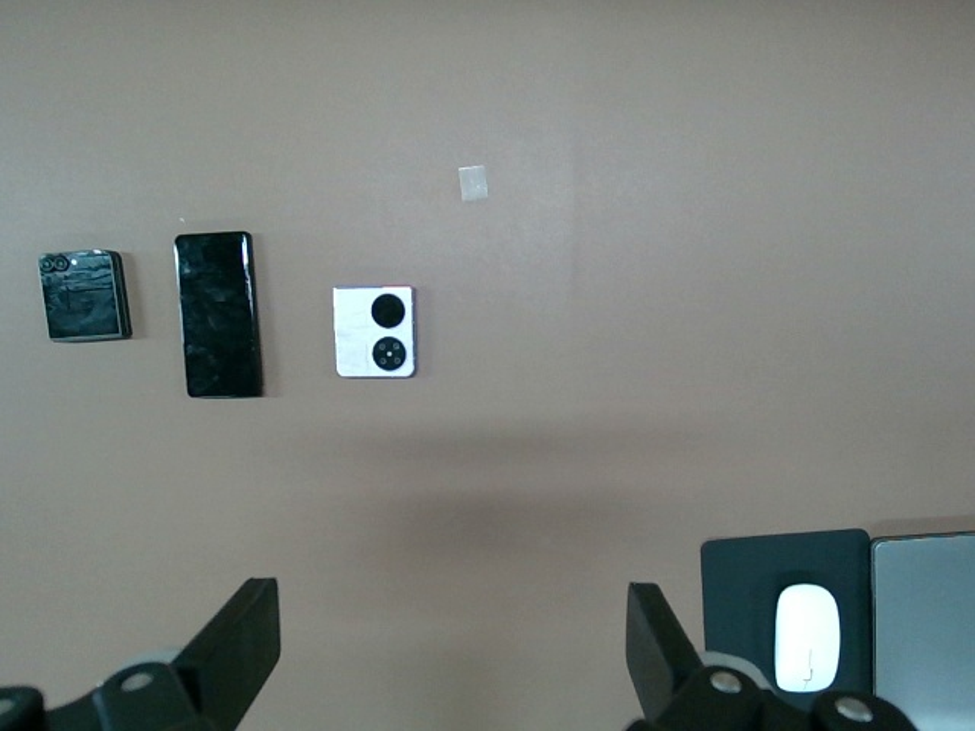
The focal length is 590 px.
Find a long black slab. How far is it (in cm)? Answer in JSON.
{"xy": [218, 314], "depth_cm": 56.3}
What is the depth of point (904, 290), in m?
0.536
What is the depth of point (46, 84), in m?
0.545
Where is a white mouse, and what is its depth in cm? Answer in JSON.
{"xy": [808, 637], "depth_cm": 56.7}
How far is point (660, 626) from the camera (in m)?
0.124
